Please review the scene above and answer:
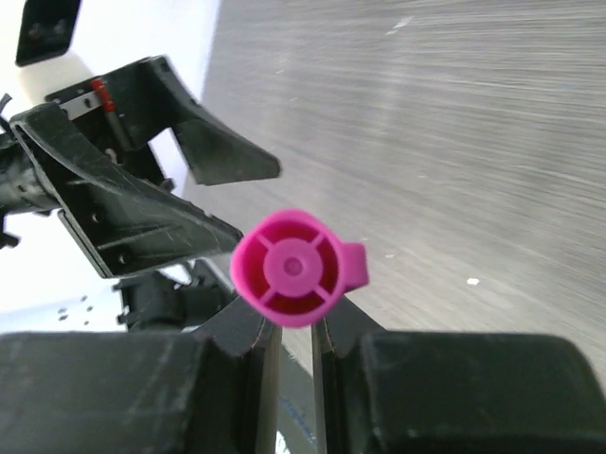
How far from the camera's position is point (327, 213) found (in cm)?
40.7

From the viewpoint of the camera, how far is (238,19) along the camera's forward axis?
582mm

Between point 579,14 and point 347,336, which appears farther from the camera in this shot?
point 579,14

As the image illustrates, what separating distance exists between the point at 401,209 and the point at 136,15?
589mm

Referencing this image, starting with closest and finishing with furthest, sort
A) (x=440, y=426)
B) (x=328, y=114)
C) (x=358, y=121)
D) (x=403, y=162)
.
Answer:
1. (x=440, y=426)
2. (x=403, y=162)
3. (x=358, y=121)
4. (x=328, y=114)

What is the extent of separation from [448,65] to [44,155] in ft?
0.96

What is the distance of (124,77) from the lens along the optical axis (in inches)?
9.48

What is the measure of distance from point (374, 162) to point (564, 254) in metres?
0.18

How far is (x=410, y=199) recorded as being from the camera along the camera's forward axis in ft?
1.07

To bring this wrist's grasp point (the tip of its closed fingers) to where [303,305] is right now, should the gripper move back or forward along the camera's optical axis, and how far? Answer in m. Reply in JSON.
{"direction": "back", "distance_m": 0.083}

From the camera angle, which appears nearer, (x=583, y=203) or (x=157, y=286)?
(x=583, y=203)

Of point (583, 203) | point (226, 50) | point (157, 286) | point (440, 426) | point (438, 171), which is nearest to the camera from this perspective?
point (440, 426)

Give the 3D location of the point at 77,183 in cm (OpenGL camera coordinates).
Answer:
(-12.0, 2.3, -19.4)

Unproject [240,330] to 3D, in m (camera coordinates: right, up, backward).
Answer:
(-0.014, -0.022, -0.079)

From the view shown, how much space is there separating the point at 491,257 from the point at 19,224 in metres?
0.76

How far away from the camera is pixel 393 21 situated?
1.139 ft

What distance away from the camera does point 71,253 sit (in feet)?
2.39

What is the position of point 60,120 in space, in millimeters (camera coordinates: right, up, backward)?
(-122, 53, -183)

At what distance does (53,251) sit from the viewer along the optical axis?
709mm

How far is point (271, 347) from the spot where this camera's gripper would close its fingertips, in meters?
0.07

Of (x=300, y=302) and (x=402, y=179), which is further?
(x=402, y=179)

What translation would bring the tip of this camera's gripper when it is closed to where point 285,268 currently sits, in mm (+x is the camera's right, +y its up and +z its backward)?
(-1, 11, 83)

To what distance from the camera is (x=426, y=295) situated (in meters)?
0.31

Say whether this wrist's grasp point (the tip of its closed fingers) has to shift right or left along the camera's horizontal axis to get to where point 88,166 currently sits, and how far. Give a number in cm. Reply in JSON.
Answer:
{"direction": "left", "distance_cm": 10.3}

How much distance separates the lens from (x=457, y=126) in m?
0.29
